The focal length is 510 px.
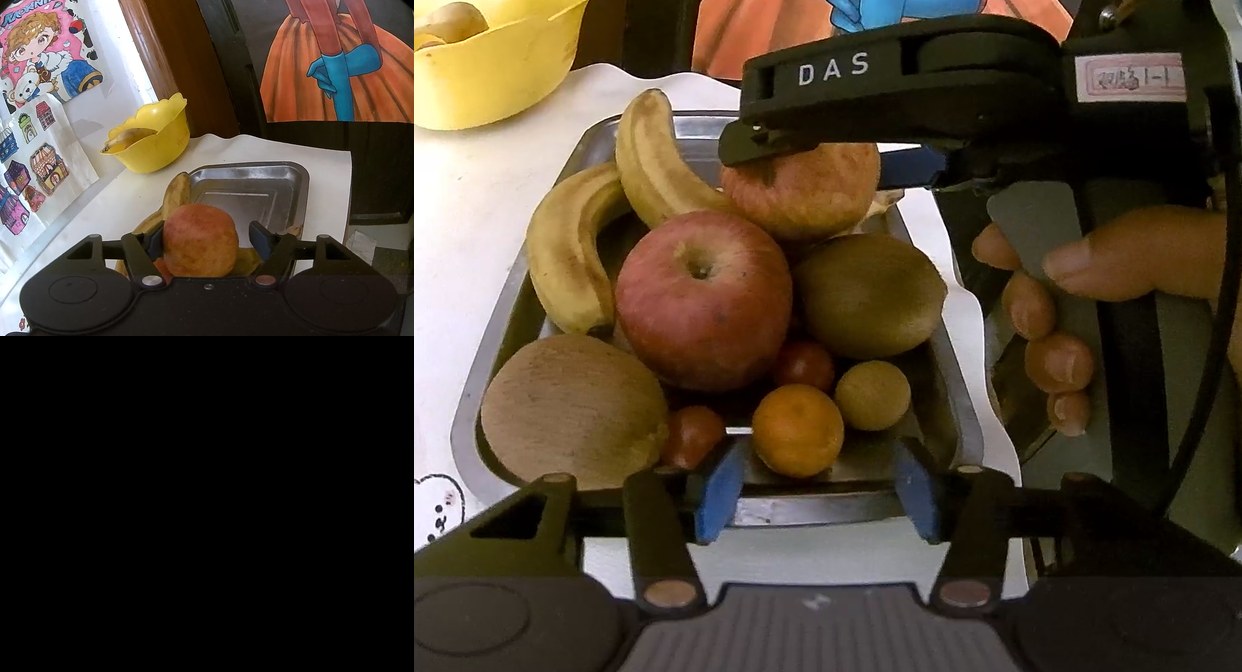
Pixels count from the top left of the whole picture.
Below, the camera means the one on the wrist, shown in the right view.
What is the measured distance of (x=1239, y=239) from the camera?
71 mm

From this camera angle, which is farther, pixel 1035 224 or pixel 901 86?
pixel 1035 224

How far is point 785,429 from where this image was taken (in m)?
0.167

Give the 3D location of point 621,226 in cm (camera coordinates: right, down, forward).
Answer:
(-11.1, -5.9, 24.8)

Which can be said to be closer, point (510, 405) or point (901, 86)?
point (901, 86)

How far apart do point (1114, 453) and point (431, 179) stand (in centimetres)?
39.8

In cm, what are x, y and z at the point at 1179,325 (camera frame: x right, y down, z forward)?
(8.9, -0.2, 10.4)

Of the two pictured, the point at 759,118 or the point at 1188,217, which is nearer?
the point at 1188,217

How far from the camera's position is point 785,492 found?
0.554ft

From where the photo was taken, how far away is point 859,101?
0.113 m

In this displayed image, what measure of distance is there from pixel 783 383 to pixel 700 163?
0.195 metres

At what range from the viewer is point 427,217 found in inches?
8.88

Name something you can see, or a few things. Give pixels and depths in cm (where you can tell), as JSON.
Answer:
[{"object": "small orange", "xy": [798, 429], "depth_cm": 16.7}, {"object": "red apple", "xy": [702, 307], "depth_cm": 16.3}, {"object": "metal tray", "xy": [498, 358]}]

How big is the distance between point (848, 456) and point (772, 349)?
0.051 metres

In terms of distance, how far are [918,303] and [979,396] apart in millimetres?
57

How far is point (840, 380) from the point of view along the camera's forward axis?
0.192 metres

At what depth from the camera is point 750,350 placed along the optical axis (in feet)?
0.561

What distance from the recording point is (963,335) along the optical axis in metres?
0.244
